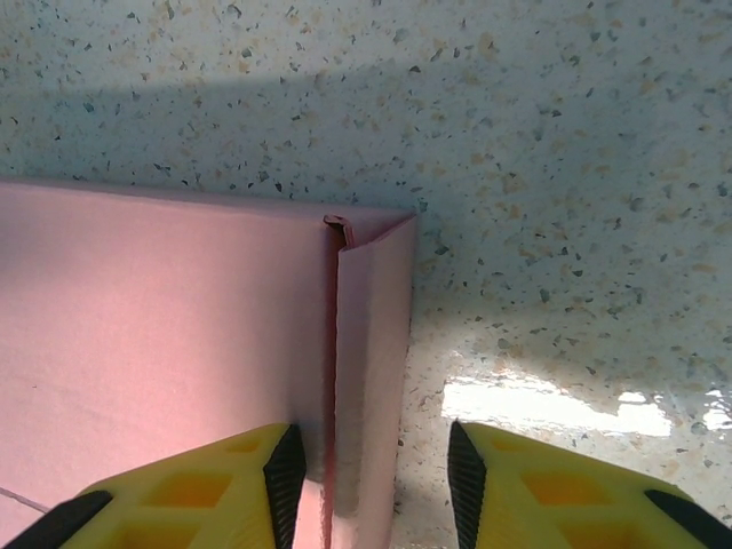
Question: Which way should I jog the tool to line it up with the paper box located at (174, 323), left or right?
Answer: left

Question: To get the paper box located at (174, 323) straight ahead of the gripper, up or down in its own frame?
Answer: up

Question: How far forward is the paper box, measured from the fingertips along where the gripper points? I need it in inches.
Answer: 0.5

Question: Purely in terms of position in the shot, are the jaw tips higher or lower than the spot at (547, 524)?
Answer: higher

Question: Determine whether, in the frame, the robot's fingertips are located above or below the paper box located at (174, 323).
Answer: below

